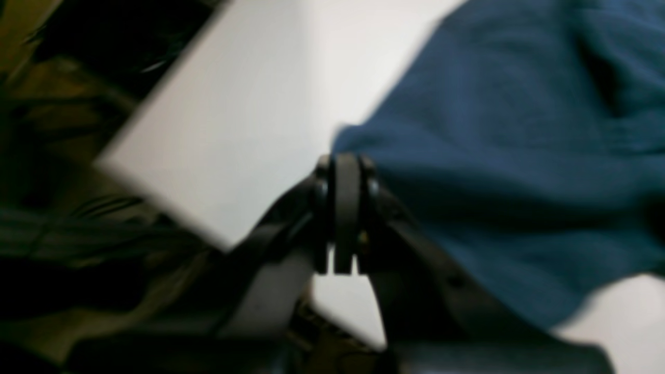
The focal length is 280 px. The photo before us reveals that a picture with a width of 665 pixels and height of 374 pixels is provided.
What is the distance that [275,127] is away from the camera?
0.180m

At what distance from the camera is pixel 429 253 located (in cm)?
6.9

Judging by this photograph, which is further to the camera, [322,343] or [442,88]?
[322,343]

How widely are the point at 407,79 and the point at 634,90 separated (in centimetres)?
14.6

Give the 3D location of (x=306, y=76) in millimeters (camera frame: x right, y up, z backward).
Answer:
(-21, 75, -185)

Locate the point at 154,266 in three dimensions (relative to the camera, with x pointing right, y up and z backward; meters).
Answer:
(-0.588, -0.245, -0.897)

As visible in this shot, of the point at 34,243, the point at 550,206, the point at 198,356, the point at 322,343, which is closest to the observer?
the point at 198,356

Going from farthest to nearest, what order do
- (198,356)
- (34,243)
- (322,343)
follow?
(322,343)
(34,243)
(198,356)

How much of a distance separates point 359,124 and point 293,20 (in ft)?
0.288

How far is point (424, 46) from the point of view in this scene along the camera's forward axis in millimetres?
192

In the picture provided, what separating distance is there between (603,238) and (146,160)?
284 mm

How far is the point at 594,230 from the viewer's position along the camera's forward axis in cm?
16.6

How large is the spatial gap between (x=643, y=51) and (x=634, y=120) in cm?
4.8

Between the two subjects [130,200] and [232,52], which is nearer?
[232,52]

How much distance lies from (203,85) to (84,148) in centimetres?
129.2

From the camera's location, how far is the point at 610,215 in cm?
16.5

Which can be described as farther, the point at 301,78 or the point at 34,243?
the point at 34,243

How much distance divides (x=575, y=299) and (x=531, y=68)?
0.150 m

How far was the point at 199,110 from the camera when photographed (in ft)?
0.601

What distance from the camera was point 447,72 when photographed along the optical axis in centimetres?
19.2

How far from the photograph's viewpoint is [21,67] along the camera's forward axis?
3.773 feet

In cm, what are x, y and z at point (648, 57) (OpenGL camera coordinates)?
(20.4, 8.7, -18.1)

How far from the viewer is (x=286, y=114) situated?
18.1cm
